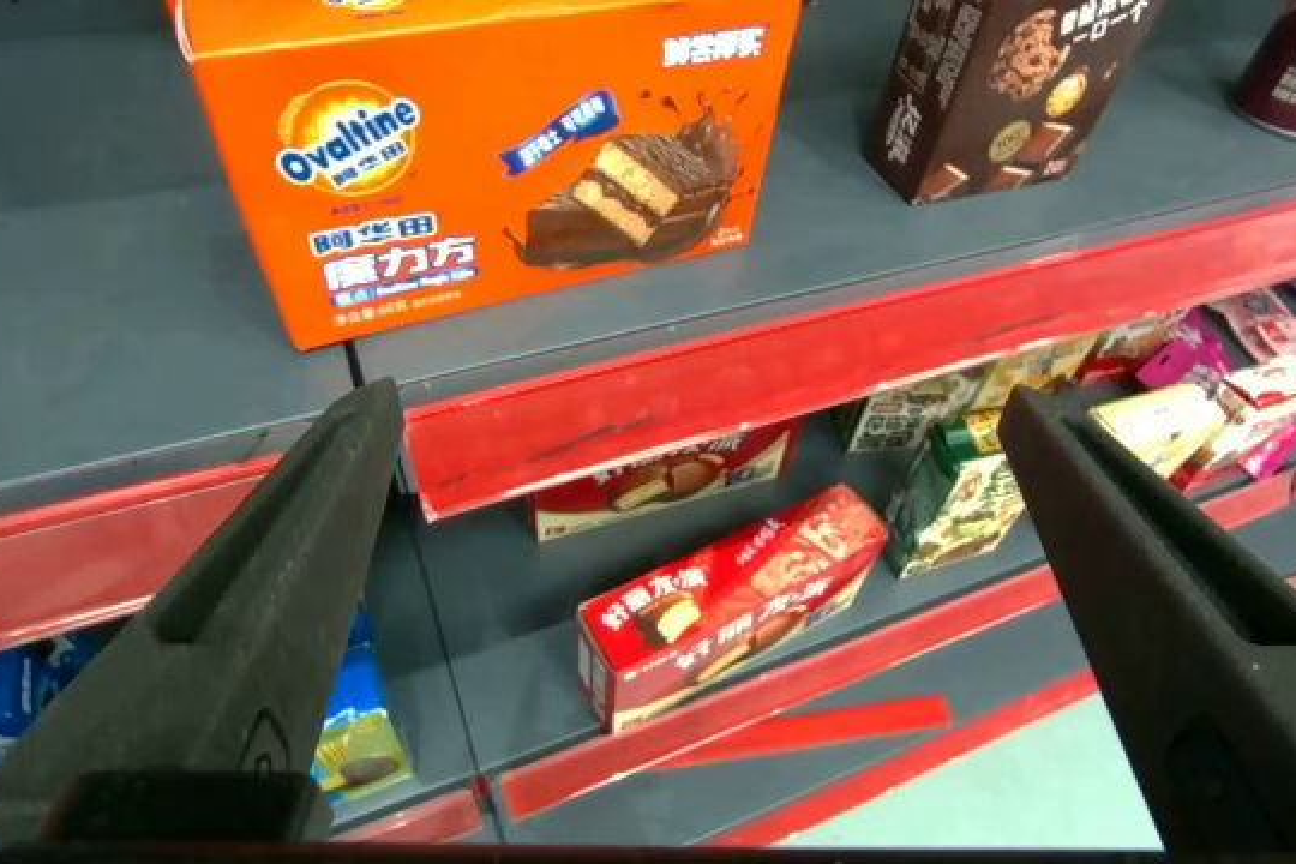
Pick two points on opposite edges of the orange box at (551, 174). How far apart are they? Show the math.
True span ≈ 16.8 cm
Opposite edges: (229, 174), (762, 174)
Span in pixels = 762 - 229 = 533 px
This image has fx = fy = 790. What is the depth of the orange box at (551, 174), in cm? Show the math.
Depth = focal length * true span / span in pixels = 790 * 16.8 / 533 = 24.9 cm
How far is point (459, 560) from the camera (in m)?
0.645
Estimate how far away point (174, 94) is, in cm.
34.6
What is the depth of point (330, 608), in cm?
9.4
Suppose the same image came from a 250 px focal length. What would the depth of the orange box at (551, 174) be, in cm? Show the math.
Depth = focal length * true span / span in pixels = 250 * 16.8 / 533 = 7.9 cm
